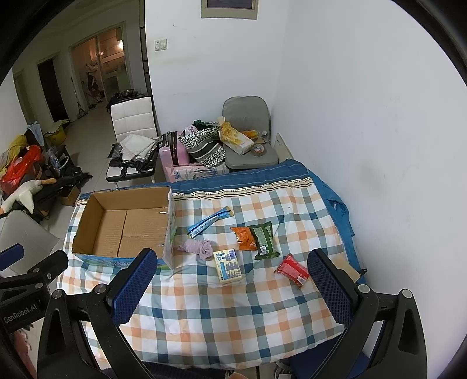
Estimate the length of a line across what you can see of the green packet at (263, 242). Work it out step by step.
Actual size ~ 11.4 cm
Endpoints: (259, 223), (267, 258)
Size in pixels = sqrt((267 - 259)**2 + (258 - 223)**2) = 36 px
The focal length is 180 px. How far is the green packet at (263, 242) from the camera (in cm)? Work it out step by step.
Distance from the camera = focal length * actual size / size in pixels = 180 * 11.4 / 36 = 57.0 cm
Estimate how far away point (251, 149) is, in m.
1.318
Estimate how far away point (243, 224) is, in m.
0.598
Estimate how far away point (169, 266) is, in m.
0.463
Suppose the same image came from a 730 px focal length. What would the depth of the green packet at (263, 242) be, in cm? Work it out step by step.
Distance from the camera = focal length * actual size / size in pixels = 730 * 11.4 / 36 = 231.2 cm
